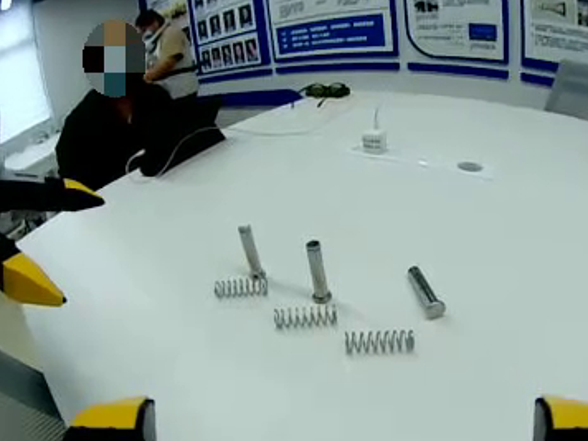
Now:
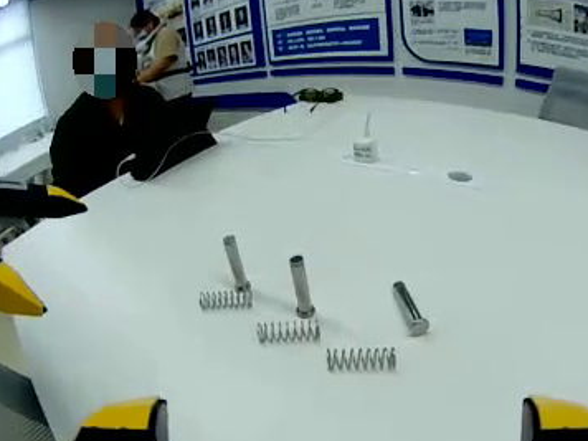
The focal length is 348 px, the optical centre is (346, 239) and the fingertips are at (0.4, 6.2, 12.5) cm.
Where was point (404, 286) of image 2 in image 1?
[419, 271]
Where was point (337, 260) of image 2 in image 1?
[351, 247]
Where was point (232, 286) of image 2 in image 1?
[247, 274]
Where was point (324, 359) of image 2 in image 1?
[342, 342]
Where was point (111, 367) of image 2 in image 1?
[118, 362]
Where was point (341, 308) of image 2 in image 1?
[356, 293]
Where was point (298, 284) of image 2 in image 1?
[314, 270]
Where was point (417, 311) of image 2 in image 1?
[433, 294]
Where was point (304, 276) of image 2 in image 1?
[321, 261]
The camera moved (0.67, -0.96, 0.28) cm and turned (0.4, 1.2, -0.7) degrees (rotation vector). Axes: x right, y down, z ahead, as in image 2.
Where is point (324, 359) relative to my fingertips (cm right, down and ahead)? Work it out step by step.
In image 1: (342, 342)
Lens distortion: too large to triangulate
Estimated depth ≈ 25.7 cm
Right of the camera ≈ -1.7 cm
Down from the camera ≈ 9.2 cm
Offset = (right, down, depth) - fingertips = (-1.7, 9.2, 25.7) - (0.4, 6.2, 12.5) = (-2.1, 3.0, 13.2) cm
Is that point where the fingertips would close? no
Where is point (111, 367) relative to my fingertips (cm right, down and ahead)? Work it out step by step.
In image 1: (118, 362)
Lens distortion: too large to triangulate
Estimated depth ≈ 24.4 cm
Right of the camera ≈ -21.0 cm
Down from the camera ≈ 11.4 cm
Offset = (right, down, depth) - fingertips = (-21.0, 11.4, 24.4) - (0.4, 6.2, 12.5) = (-21.4, 5.2, 11.9) cm
Is that point where the fingertips would close? no
